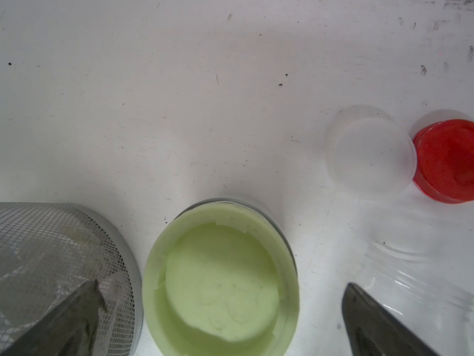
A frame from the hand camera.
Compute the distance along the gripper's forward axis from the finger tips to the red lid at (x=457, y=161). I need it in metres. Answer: 0.112 m.
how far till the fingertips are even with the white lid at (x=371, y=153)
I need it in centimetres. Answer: 13.0 cm.
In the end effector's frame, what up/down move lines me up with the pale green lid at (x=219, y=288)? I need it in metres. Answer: Down by 0.023 m.
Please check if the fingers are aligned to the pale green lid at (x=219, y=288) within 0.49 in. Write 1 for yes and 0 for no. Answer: 0
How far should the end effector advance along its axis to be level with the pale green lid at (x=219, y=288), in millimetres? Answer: 21 mm.
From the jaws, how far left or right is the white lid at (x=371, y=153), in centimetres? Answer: Right by 13.3 cm.
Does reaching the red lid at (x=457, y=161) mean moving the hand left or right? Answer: Right.
